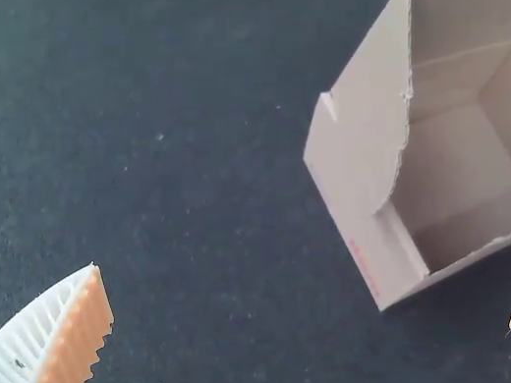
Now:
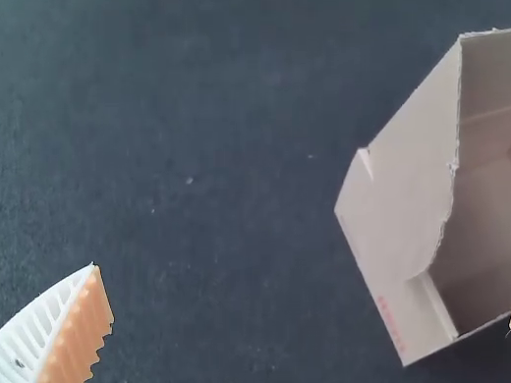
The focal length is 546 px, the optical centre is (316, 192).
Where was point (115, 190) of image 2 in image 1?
[89, 150]
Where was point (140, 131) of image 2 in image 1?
[111, 91]
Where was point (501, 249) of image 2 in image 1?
[474, 192]
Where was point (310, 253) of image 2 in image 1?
[280, 201]
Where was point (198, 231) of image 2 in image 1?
[171, 184]
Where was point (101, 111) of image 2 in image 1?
[74, 76]
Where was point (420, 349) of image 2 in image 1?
[393, 292]
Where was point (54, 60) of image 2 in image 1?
[27, 31]
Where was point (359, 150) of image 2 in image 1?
[321, 94]
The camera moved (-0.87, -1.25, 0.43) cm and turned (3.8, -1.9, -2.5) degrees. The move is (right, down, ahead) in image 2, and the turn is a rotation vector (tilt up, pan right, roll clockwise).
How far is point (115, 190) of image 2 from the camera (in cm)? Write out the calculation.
Match in image 1: (89, 150)
Lens distortion: too large to triangulate
Depth by eye ≈ 38.3 cm
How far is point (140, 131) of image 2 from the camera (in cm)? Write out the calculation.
Match in image 1: (111, 91)
Lens distortion: too large to triangulate
Depth by eye ≈ 41.0 cm
